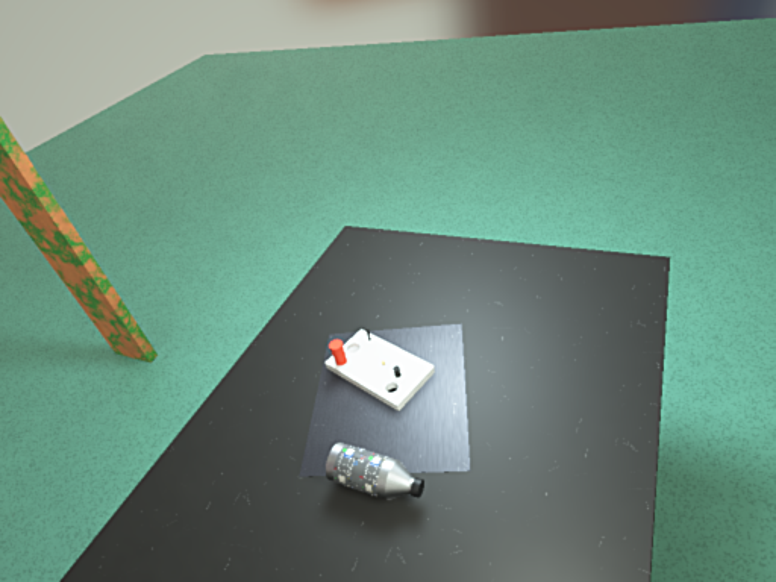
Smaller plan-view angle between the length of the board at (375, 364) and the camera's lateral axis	41°
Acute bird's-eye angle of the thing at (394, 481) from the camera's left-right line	24°
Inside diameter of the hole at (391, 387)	0.028 m
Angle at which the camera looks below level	39°
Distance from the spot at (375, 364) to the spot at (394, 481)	0.298 m
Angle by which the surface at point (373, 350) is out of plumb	90°
